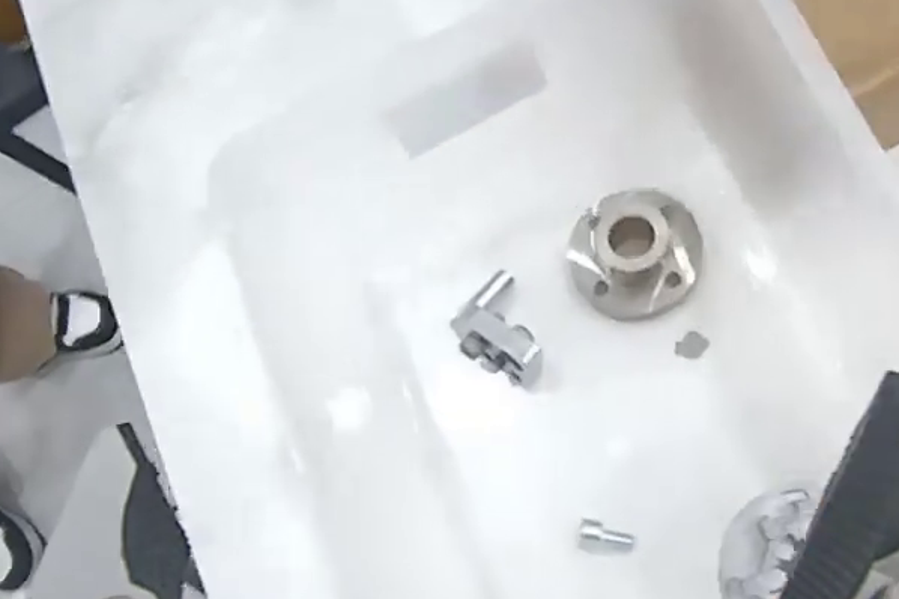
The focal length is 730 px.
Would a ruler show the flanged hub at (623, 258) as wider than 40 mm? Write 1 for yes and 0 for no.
1
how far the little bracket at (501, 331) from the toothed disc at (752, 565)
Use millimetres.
approx. 138 mm
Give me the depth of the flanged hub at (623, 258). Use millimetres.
approx. 301 mm
